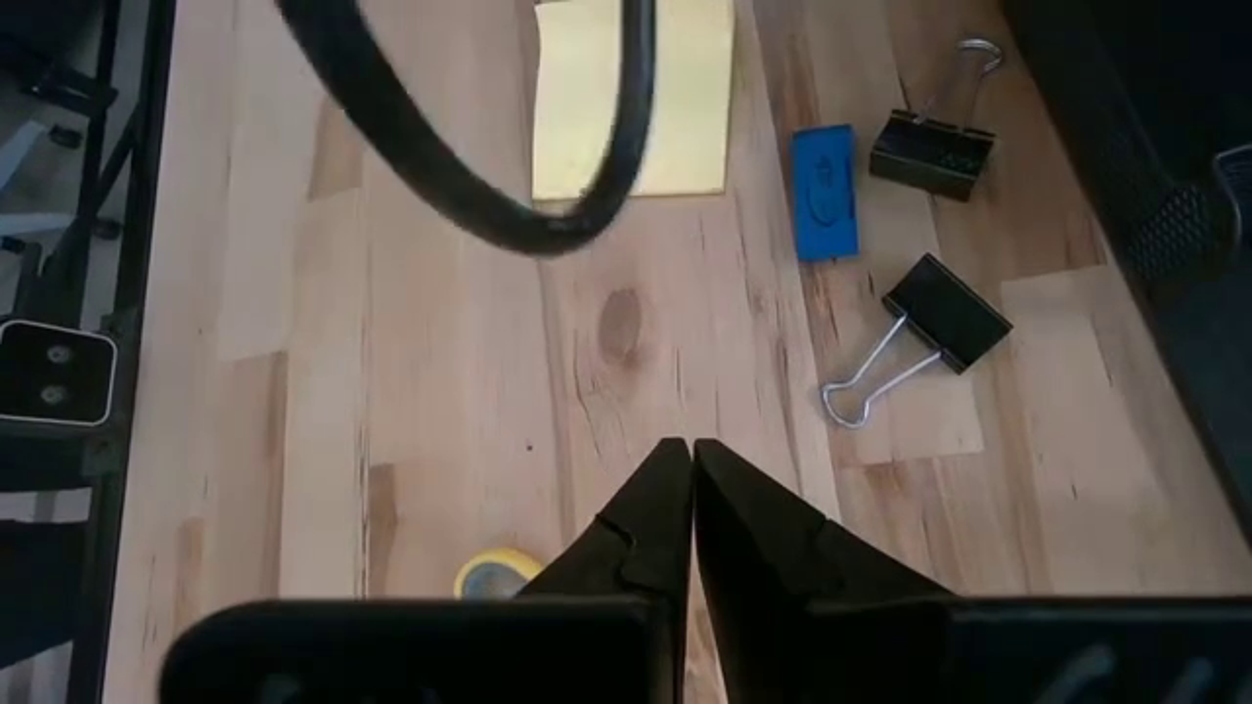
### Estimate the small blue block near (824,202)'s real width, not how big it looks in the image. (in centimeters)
About 1.9 cm

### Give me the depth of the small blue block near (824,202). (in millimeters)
About 209 mm

